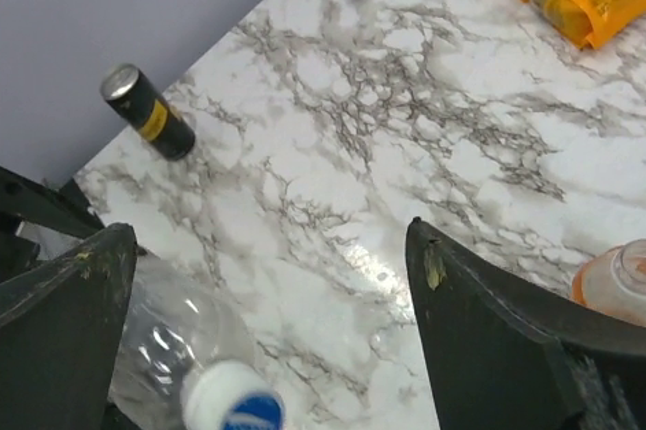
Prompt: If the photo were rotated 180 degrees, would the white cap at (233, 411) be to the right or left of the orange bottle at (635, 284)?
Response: right

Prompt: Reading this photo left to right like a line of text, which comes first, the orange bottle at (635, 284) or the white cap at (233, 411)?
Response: the white cap

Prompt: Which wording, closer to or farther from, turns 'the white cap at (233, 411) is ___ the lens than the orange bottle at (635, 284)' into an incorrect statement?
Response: farther from

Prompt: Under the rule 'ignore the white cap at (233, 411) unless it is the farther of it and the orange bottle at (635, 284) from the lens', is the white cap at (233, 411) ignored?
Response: yes

